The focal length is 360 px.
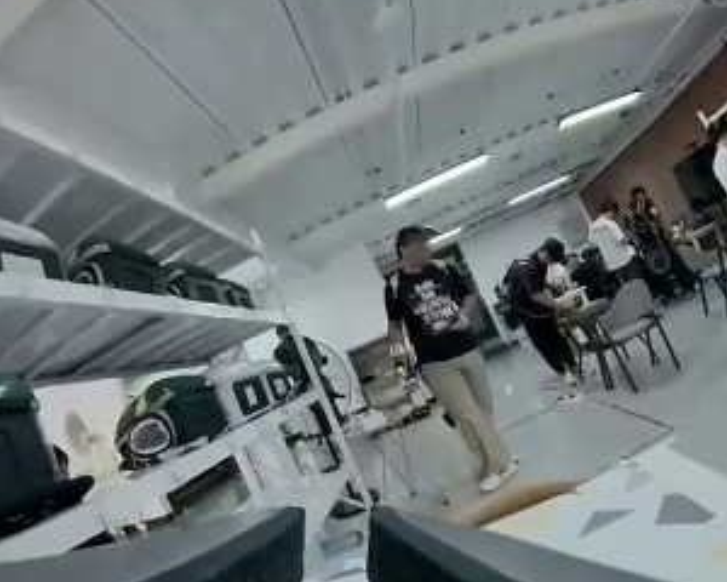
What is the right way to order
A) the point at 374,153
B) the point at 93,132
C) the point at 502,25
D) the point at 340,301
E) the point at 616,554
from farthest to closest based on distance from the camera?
1. the point at 340,301
2. the point at 374,153
3. the point at 502,25
4. the point at 93,132
5. the point at 616,554

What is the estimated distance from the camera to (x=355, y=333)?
4.63 meters

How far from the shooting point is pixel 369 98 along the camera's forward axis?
2582mm

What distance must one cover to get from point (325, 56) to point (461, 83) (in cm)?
131.1

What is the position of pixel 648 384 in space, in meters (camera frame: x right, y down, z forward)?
(2.173, 0.666, 2.319)

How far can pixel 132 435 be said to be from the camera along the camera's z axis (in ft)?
3.07

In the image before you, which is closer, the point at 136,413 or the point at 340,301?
the point at 136,413

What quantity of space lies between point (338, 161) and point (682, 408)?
3.31m

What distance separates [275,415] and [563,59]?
3869mm

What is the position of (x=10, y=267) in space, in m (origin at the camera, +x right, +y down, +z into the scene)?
(-0.737, -0.065, 0.580)

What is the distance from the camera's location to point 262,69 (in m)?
2.03

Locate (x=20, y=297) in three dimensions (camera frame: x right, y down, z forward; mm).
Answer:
(-598, -2, 490)

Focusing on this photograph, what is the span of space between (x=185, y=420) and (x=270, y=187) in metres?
2.65

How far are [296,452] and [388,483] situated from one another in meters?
1.09

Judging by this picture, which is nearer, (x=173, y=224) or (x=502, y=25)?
(x=173, y=224)

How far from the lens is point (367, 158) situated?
349.0 centimetres

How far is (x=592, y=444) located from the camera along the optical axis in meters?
1.98

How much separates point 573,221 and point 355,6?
13.687 feet

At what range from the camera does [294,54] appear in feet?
6.66

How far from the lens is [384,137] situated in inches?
127.81

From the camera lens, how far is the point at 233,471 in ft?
13.22

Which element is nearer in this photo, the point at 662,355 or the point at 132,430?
the point at 132,430

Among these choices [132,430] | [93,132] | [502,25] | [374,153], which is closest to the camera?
[132,430]
